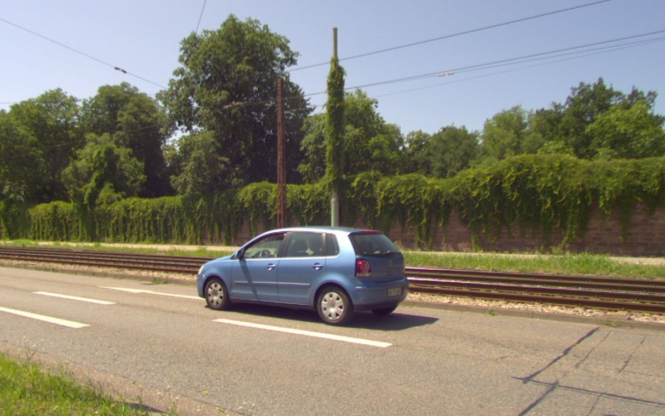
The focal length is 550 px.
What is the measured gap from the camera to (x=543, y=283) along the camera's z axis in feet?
45.1

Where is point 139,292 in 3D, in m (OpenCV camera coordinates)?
(-4.34, 1.84, 11.77)

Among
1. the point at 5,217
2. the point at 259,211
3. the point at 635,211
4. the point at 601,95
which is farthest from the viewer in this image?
the point at 601,95

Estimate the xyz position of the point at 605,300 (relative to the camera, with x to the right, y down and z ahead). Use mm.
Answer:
(4659, 1565, 10231)

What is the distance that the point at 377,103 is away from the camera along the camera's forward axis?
3062cm

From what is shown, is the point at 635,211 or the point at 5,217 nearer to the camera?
the point at 635,211

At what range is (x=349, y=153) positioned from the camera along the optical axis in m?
29.7

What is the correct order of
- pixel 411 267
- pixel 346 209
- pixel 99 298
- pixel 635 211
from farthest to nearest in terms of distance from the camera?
1. pixel 346 209
2. pixel 635 211
3. pixel 99 298
4. pixel 411 267

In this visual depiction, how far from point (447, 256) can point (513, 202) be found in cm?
1568

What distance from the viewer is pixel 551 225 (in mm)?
21709

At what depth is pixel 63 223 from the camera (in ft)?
131

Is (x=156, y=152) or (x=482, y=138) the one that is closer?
(x=156, y=152)

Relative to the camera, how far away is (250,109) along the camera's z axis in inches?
1320

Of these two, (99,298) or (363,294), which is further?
(99,298)

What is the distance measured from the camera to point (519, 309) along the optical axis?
927 cm

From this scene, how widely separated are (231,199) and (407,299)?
23.8 m

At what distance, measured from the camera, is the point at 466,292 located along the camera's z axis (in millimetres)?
7834

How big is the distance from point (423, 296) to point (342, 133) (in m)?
19.7

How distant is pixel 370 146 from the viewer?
97.0ft

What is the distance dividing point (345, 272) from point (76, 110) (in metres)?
48.2

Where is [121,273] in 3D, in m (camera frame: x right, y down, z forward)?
(-6.59, 2.00, 16.33)

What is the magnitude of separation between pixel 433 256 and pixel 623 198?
50.9 feet

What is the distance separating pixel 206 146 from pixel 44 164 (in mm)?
26608
